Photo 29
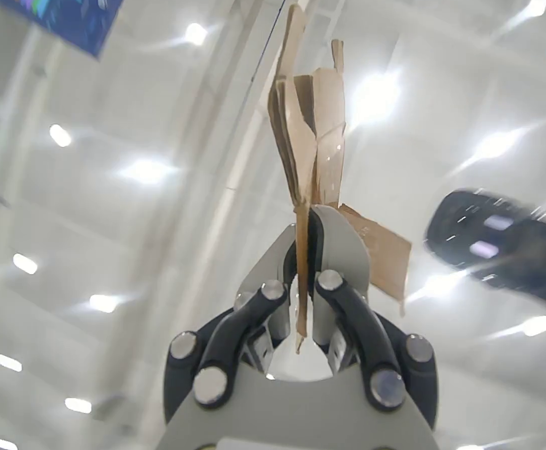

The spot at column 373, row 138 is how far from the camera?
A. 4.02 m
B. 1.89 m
A.
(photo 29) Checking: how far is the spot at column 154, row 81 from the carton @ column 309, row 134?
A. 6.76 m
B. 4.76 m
B.
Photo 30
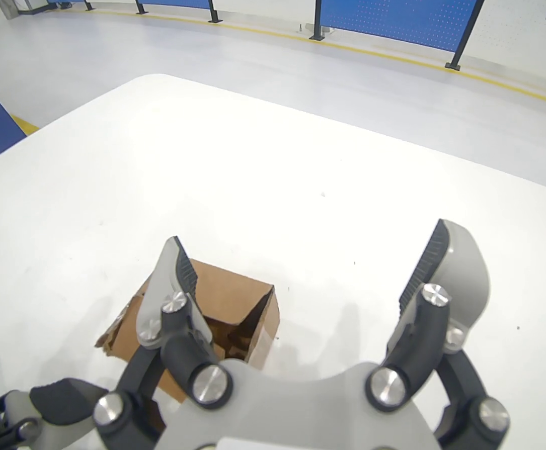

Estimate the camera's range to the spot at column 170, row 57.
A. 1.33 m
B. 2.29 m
B.
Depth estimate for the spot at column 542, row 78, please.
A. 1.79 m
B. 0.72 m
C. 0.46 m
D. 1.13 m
A.
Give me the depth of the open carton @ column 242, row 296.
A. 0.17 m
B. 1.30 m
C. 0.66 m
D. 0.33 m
A.
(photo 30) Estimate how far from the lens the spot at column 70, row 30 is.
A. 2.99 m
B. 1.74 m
A.
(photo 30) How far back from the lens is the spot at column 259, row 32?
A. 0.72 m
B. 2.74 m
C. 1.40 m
B.
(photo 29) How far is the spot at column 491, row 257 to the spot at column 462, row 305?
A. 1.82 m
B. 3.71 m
B.
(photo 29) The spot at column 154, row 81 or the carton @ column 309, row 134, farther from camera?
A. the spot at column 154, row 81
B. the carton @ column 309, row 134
A.
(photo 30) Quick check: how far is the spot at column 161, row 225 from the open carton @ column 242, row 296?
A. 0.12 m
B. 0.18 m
B.
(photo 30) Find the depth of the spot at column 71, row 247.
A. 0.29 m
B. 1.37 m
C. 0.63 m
A.
